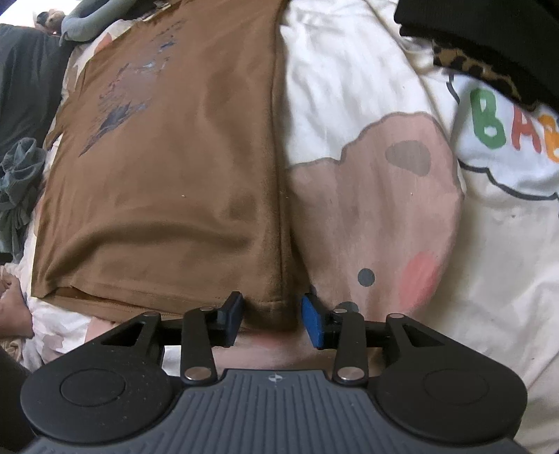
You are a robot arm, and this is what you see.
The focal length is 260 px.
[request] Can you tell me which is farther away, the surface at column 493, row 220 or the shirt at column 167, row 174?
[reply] The shirt at column 167, row 174
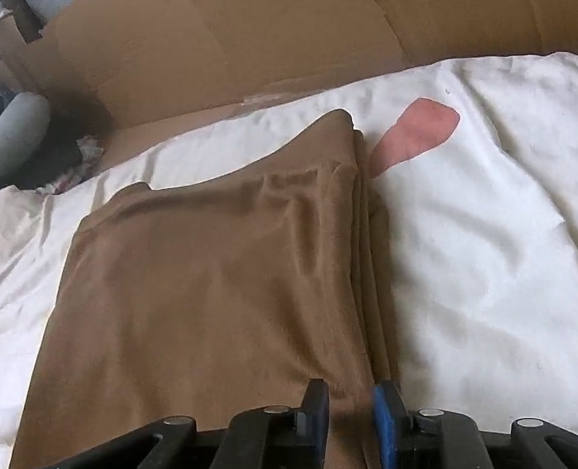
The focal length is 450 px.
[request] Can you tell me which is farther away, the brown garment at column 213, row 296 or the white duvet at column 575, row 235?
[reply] The brown garment
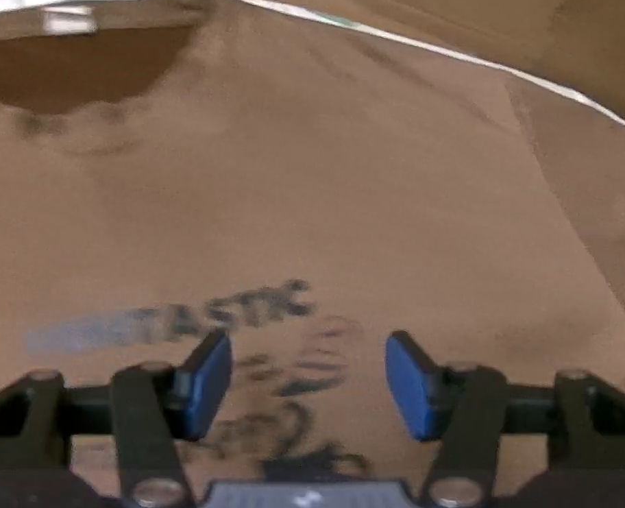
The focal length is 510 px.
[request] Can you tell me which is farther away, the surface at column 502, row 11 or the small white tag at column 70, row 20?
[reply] The surface at column 502, row 11
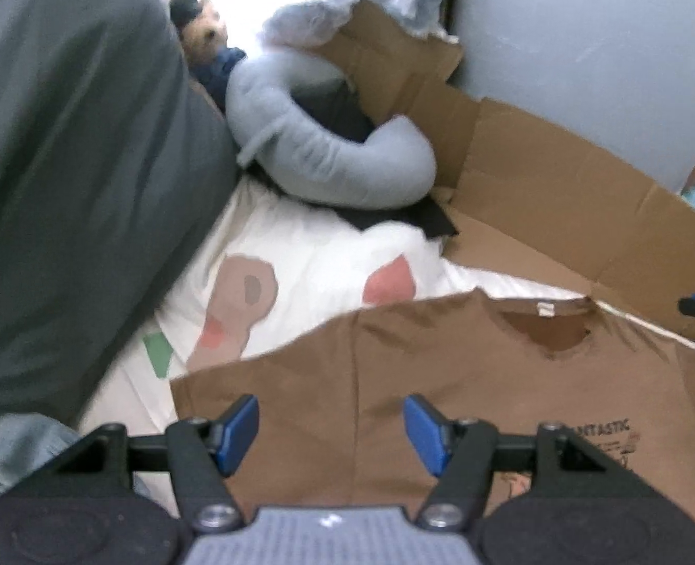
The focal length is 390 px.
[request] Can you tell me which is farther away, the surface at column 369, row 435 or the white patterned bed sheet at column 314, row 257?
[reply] The white patterned bed sheet at column 314, row 257
